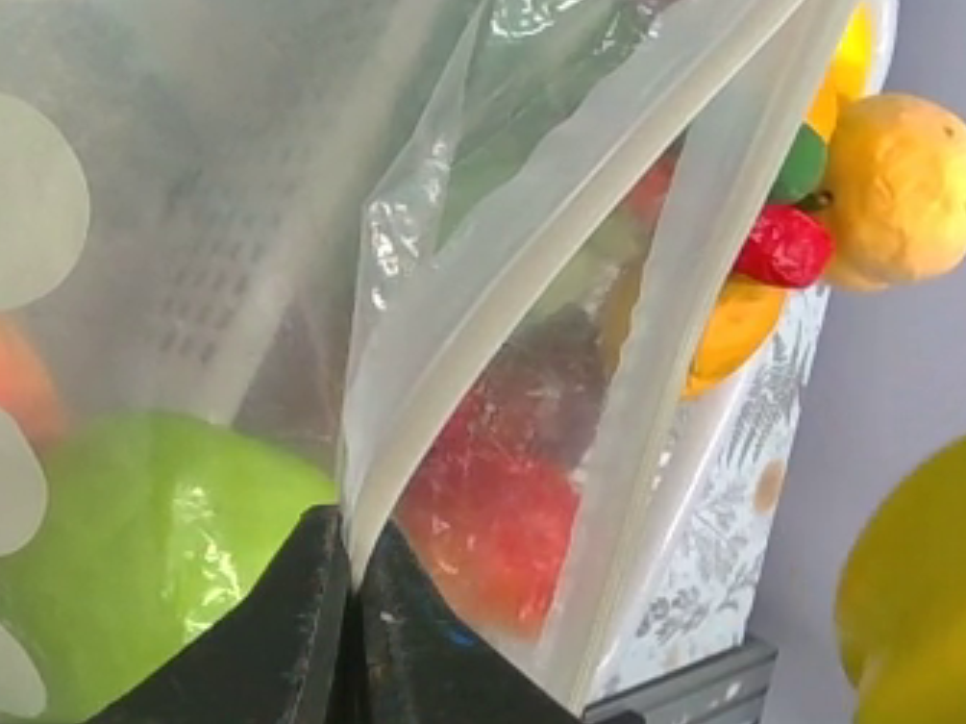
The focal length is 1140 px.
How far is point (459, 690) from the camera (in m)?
0.085
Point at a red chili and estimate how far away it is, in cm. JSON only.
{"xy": [785, 252], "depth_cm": 40.9}
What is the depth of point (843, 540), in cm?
82.1
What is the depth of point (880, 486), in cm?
80.2
